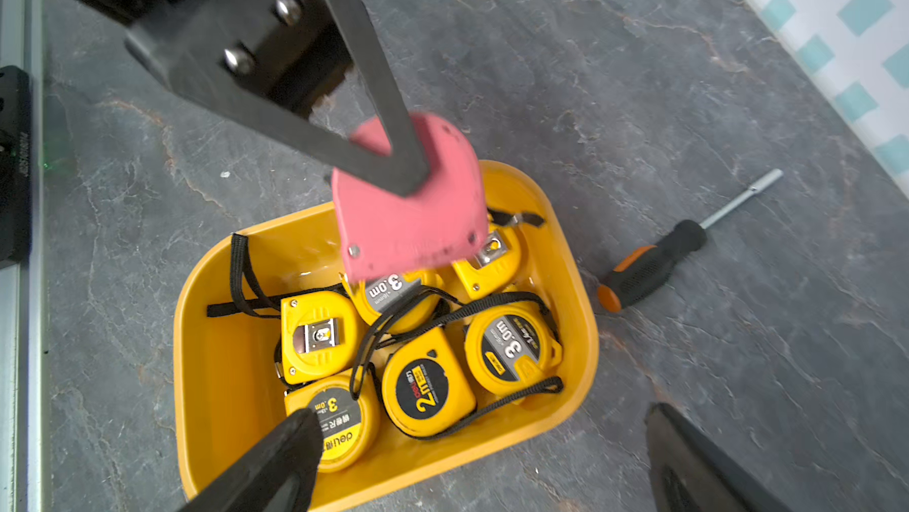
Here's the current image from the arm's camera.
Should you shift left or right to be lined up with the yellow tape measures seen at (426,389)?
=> left
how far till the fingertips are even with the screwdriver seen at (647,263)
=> roughly 15.8 cm
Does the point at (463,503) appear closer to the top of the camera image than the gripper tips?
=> no
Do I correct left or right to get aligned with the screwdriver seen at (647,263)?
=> right
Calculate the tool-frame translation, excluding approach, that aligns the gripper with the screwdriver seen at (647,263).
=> right 12.3 cm and down 3.9 cm
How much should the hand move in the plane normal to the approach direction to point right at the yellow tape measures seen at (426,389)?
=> left 3.7 cm and down 9.6 cm
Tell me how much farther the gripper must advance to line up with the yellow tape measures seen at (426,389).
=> roughly 9.9 cm
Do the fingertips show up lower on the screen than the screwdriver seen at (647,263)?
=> yes
